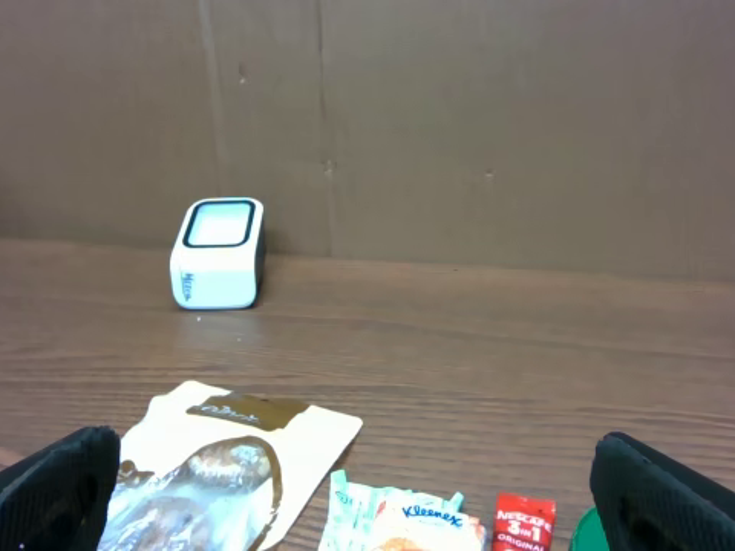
Operator: Can you confirm the snack bag seen at x=525, y=513 lies to the right of the end effector? Return a boolean.
Robot: True
Operator: wrist cam: the snack bag seen at x=525, y=513 above or below the jaws' center line, how far
Robot: 17.2 cm down.
Operator: The brown label seen at x=247, y=410 sideways from the fingers: how far?
Robot: 8.5 cm to the left.
Operator: How much does the wrist need to advance for the fingertips to be even with the snack bag seen at x=525, y=513?
Robot: 13.0 cm.
Operator: How far away along the pointing direction is the brown label seen at x=247, y=410 from the gripper fingertips?
Robot: 22.9 cm.
